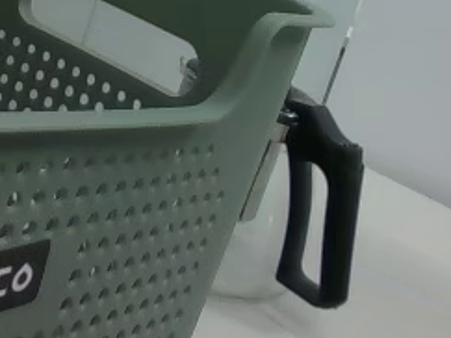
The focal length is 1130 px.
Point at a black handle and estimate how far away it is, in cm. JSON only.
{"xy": [316, 142], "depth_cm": 61.9}
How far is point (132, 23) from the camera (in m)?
0.805
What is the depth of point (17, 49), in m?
0.570
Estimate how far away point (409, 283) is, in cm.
76.4
